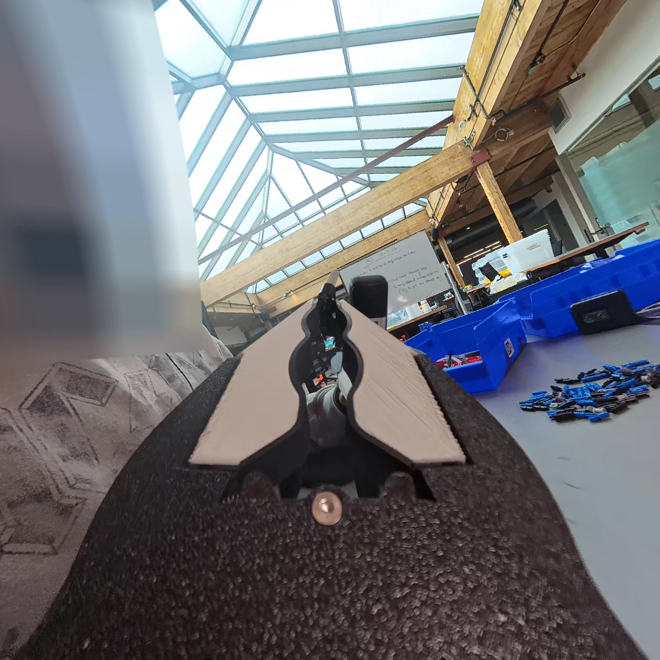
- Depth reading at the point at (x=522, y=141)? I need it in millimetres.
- 4982 millimetres
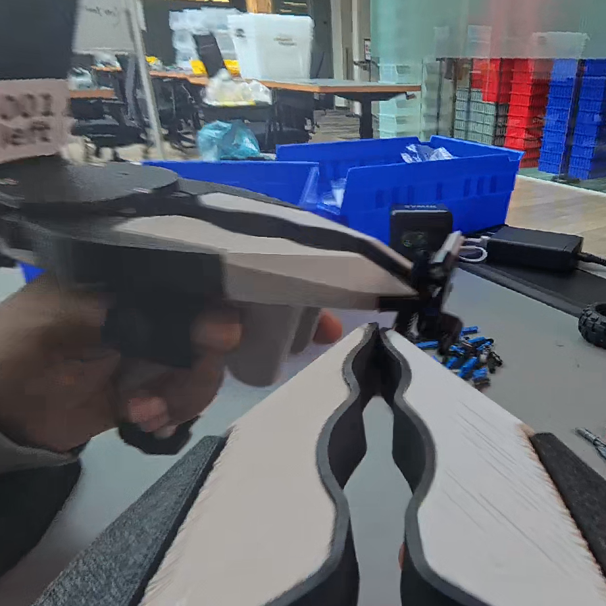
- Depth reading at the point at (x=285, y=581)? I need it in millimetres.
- 66 millimetres
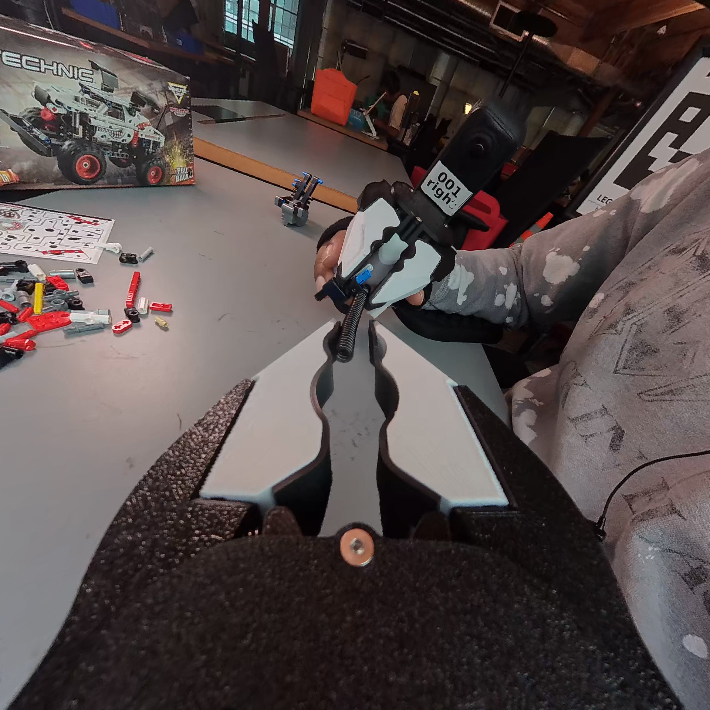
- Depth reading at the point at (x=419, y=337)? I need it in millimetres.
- 387 millimetres
